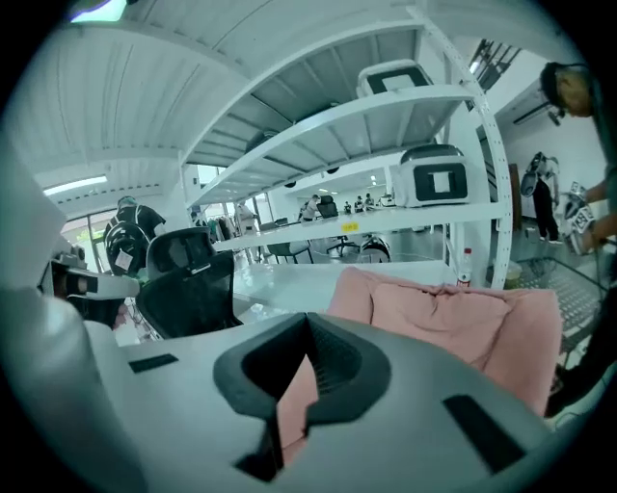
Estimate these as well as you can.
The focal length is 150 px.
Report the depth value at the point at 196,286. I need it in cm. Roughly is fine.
51 centimetres
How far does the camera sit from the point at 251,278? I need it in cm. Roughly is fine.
123 centimetres
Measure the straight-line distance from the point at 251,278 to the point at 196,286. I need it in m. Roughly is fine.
0.73 metres
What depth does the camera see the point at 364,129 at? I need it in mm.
551 millimetres
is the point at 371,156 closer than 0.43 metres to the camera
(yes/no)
No
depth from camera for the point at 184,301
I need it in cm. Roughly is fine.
45 centimetres
